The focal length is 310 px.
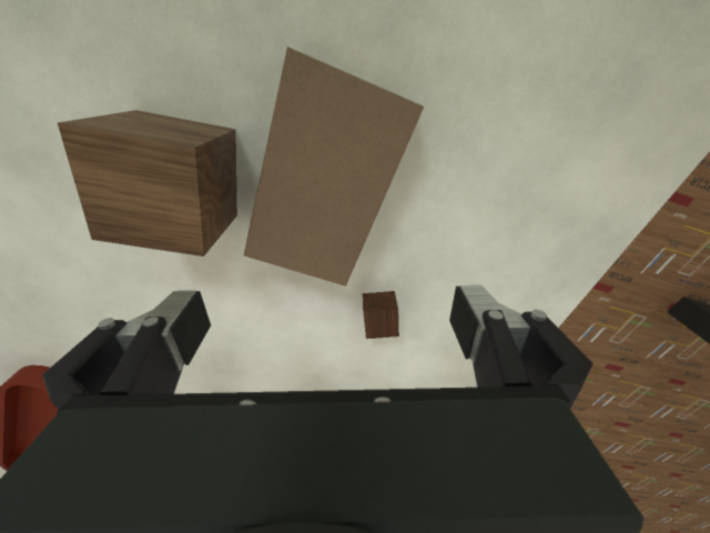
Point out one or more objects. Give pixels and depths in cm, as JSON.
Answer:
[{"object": "box", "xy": [325, 168], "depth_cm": 15.6}, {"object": "block", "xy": [381, 314], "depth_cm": 22.0}]

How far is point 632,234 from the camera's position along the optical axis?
0.697ft

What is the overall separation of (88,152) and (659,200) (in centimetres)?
31.7

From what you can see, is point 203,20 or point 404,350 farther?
point 404,350

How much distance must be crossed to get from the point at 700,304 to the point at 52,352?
5.563ft

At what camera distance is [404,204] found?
20.0 centimetres

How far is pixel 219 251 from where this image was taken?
0.711ft

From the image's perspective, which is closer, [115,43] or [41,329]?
[115,43]

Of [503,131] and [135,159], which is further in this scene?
[503,131]

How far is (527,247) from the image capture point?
0.711 ft

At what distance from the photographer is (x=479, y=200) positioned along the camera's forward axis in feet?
0.651

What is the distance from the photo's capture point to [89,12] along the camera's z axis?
14.8 centimetres

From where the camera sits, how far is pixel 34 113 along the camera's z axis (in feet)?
0.559

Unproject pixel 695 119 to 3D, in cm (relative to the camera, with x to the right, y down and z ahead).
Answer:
(19.2, -8.3, 17.4)

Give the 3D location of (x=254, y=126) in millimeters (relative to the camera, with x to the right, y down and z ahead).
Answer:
(-57, -79, 175)

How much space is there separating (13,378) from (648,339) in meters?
1.762

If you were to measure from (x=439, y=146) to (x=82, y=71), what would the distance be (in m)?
0.195

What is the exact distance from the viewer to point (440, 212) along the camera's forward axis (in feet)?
0.665
